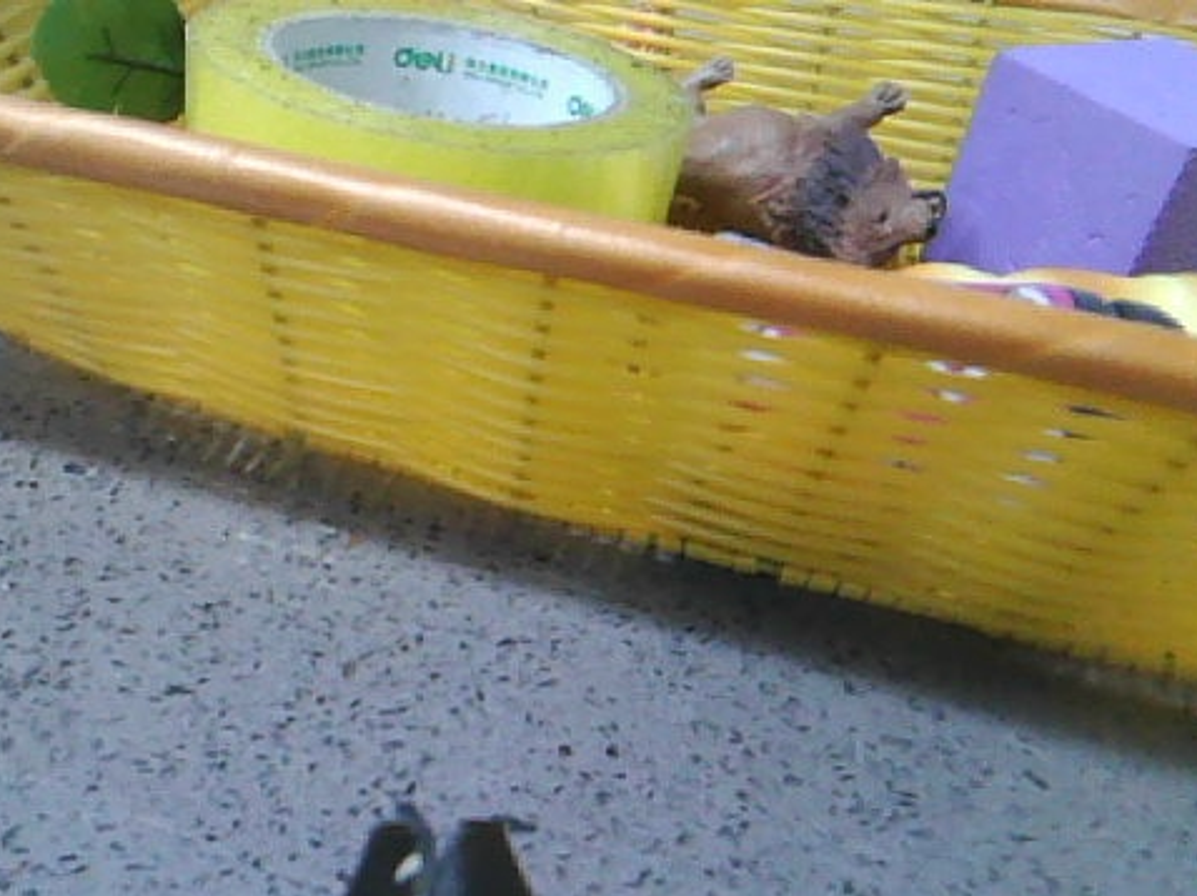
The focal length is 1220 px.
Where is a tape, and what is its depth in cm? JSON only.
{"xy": [444, 93], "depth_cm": 30.6}
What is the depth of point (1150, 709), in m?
0.217
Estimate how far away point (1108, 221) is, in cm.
28.6
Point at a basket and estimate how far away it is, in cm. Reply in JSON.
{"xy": [995, 464], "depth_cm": 17.3}
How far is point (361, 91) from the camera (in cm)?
29.9
